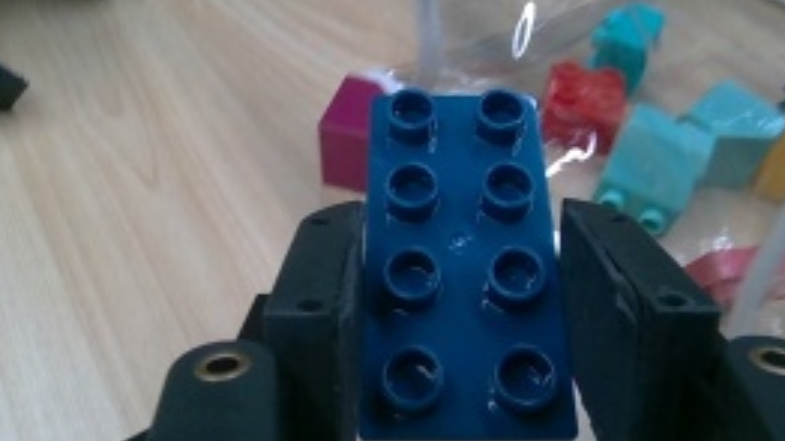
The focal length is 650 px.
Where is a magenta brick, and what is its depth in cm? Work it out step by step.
Location: (349, 130)
Edges: (334, 183), (363, 76)
Size in pixels = √((363 − 334)² + (183 − 76)²) = 111 px
Real size ≈ 4.3 cm
Depth = focal length × real size / size in pixels = 650 × 4.3 / 111 = 25.2 cm
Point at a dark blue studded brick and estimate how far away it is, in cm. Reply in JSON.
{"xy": [462, 259], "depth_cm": 9.9}
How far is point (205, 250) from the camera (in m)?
0.235
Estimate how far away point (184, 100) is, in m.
0.288
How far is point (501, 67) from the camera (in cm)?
30.2
